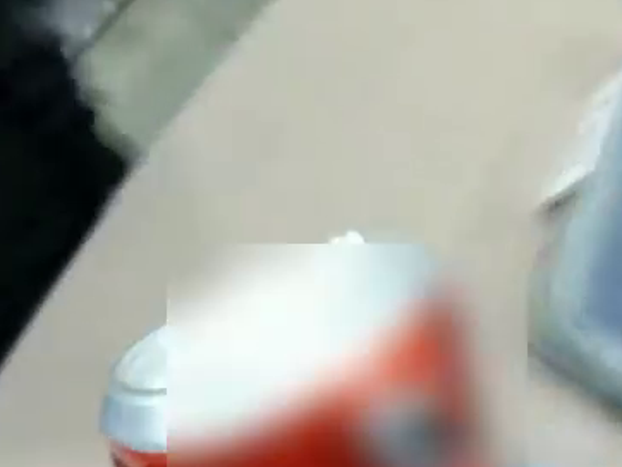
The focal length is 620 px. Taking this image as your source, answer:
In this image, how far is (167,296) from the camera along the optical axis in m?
0.464

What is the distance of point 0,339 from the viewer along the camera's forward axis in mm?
518

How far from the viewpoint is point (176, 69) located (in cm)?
168.3

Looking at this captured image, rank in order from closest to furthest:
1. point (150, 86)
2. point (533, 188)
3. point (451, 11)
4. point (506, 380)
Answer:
1. point (506, 380)
2. point (533, 188)
3. point (451, 11)
4. point (150, 86)

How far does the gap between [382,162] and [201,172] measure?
0.148 meters

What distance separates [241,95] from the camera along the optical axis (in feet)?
1.773

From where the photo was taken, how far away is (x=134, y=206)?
1.656 ft

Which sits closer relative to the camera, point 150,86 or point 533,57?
point 533,57

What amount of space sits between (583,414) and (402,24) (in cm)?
36.9

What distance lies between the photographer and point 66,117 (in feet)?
1.902

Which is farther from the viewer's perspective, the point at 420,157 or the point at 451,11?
the point at 451,11

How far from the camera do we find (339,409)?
0.304 ft

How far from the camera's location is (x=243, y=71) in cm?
55.2

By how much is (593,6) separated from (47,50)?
532 millimetres

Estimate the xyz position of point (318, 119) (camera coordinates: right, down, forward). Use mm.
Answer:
(8, -97, 521)

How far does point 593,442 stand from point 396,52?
36.1cm

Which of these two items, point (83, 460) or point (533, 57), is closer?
point (83, 460)

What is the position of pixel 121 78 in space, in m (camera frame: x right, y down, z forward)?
(-0.531, -0.456, 1.695)

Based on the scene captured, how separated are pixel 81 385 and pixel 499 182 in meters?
0.363

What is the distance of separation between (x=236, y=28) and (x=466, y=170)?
54.69 inches

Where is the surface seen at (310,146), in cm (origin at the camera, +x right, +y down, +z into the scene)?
(0.0, -7.1, 51.0)

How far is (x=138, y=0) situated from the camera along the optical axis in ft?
6.027

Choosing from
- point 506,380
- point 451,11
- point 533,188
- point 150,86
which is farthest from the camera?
point 150,86
